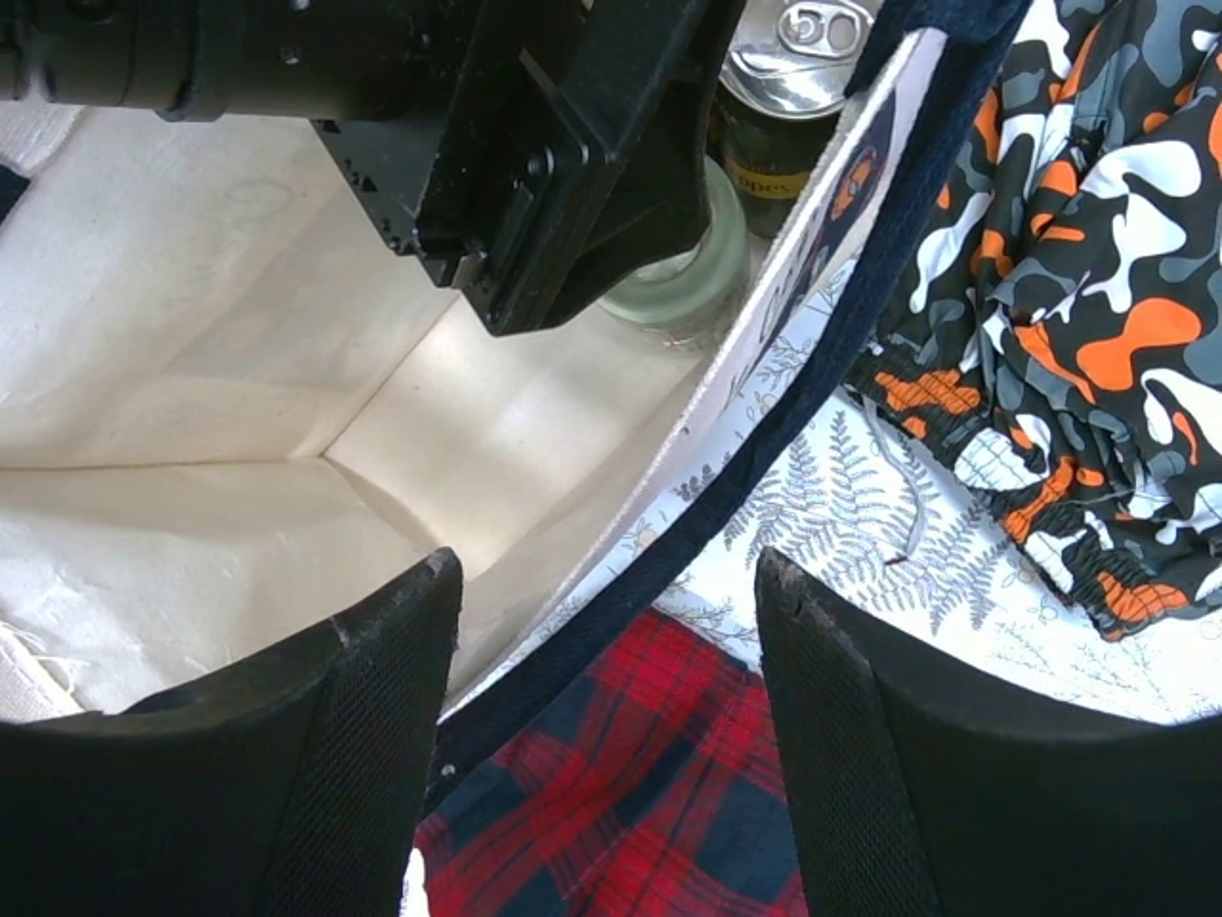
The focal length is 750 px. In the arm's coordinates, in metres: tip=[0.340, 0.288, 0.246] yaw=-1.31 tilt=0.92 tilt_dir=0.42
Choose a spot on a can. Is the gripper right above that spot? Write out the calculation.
Can: at (795, 48)
Going straight down, the gripper lands at: (672, 534)
Offset right in the picture: about 0.041 m
Offset up in the picture: about 0.144 m
Picture right, in the arm's axes = (cos(yaw), sin(yaw)) = (cos(-1.31), sin(-1.31)) = (0.258, -0.966)
Picture up, in the arm's axes = (-sin(yaw), cos(yaw)) = (0.966, 0.258)
Move = offset right * picture right + offset up * picture up = 0.041 * (0.258, -0.966) + 0.144 * (0.966, 0.258) = (0.150, -0.002) m
Target = tip + move = (0.340, 0.288) + (0.150, -0.002) = (0.490, 0.286) m
Distance to move = sqrt(0.150^2 + (-0.002)^2) = 0.150 m
Lined up (within 0.02 m)? 0.150 >= 0.02, so no
